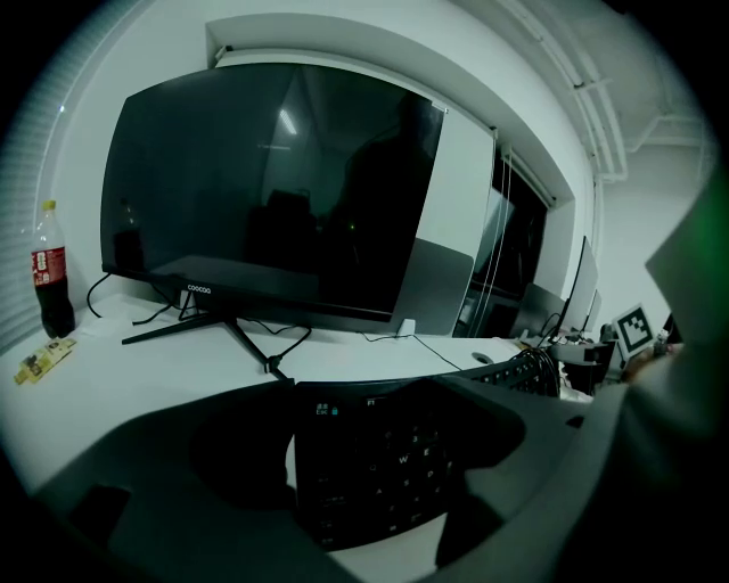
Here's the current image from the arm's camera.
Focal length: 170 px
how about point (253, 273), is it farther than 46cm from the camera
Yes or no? no
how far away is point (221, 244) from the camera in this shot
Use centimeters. roughly 19.2cm
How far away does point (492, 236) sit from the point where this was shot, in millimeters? roughly 836mm
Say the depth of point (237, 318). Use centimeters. roughly 34.3cm
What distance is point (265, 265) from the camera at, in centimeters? roughly 21.5cm
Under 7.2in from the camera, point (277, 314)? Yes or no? no
